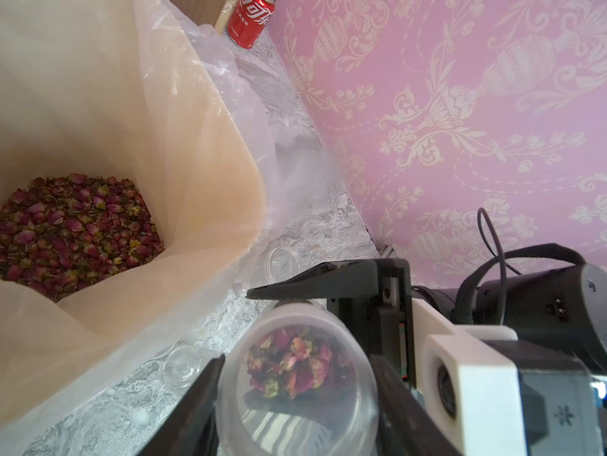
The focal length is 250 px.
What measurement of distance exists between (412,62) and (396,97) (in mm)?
69

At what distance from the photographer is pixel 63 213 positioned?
11.14 inches

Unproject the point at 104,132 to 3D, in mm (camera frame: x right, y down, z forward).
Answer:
(-213, -96, 267)

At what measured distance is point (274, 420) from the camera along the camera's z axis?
79mm

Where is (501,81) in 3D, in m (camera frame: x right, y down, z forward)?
(0.367, -0.255, 0.478)

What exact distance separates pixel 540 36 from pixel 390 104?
0.261 metres

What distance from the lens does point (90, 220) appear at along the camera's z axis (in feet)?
0.962

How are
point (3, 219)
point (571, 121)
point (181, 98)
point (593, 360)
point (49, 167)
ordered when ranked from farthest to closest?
1. point (571, 121)
2. point (49, 167)
3. point (3, 219)
4. point (181, 98)
5. point (593, 360)

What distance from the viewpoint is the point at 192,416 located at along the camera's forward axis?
67mm

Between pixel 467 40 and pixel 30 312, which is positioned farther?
pixel 467 40

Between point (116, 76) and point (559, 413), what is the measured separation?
1.093ft

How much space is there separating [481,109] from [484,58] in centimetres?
8.4

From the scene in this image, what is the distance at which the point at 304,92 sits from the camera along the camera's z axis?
730 millimetres

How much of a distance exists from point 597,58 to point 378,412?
0.617 metres

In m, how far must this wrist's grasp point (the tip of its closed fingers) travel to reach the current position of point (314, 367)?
0.015

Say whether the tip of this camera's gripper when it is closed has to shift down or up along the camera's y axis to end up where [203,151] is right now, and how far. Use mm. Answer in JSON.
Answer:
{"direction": "up", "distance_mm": 106}

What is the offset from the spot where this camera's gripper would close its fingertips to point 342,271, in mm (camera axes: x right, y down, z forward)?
(26, -24, 65)

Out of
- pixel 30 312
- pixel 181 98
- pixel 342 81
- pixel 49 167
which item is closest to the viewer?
pixel 30 312

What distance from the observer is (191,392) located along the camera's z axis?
7.4 centimetres

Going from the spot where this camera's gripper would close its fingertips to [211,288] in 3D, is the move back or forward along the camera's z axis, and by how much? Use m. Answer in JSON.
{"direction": "forward", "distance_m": 0.055}

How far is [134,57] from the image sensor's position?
0.640ft

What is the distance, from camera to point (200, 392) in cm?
7.4

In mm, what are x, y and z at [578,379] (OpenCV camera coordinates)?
(92, 48, 88)

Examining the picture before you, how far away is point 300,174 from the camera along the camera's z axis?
601 millimetres

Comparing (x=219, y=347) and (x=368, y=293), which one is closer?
(x=368, y=293)

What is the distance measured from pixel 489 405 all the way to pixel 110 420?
0.392 m

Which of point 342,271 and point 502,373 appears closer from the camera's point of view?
point 502,373
